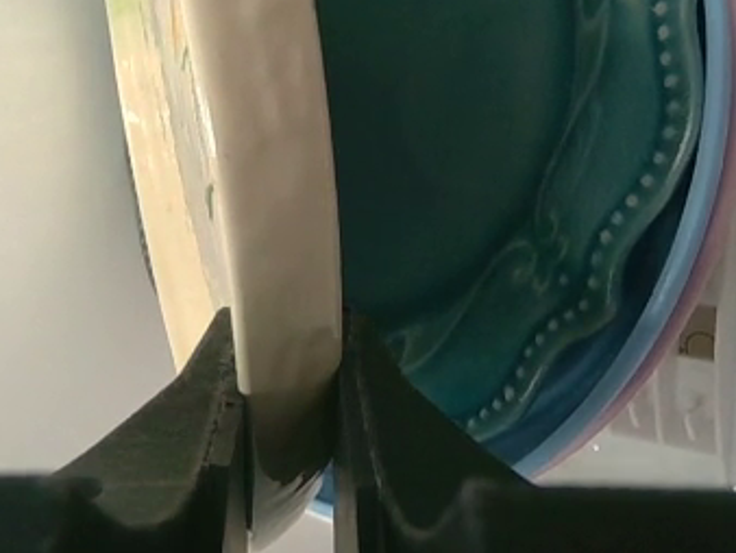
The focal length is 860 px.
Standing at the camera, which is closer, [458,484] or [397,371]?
[458,484]

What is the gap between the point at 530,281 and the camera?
0.185 metres

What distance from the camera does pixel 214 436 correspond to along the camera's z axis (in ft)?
0.294

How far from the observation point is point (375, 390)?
0.104 m

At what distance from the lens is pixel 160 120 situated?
24.9cm

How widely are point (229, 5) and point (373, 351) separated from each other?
55mm

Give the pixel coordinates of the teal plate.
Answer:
(480,55)

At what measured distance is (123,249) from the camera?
0.305m

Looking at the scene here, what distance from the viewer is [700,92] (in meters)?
0.158

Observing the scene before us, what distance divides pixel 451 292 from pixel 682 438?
0.076 metres

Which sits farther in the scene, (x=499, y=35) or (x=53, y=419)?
(x=53, y=419)

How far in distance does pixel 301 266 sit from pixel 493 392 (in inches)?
3.90

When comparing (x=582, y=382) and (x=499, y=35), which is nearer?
(x=582, y=382)

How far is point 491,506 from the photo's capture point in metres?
0.037

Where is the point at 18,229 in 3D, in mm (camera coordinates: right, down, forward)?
(-116, -15, 275)

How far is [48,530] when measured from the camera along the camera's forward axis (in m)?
0.037

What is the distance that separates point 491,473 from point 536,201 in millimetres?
116

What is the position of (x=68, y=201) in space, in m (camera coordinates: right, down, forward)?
(-0.103, -0.026, 0.287)
